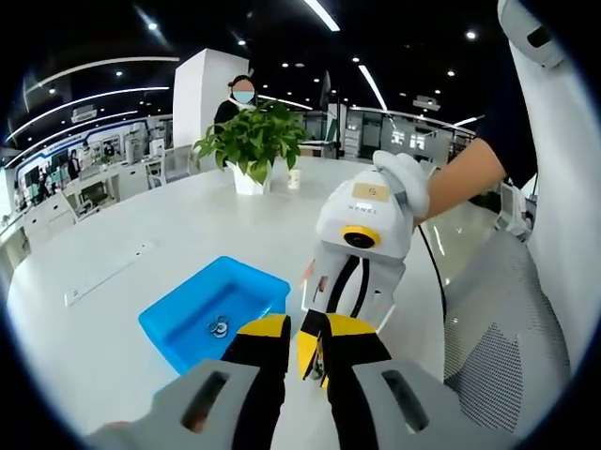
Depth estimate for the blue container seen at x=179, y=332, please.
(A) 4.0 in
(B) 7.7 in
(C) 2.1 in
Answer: B
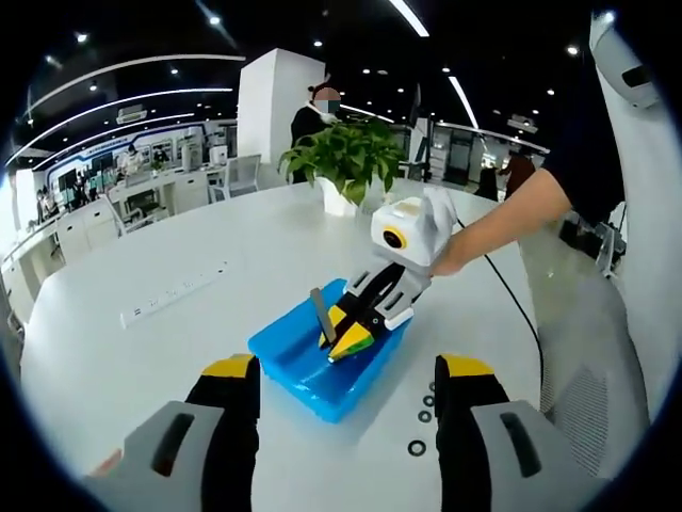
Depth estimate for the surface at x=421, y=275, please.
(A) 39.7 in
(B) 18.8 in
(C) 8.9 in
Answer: C
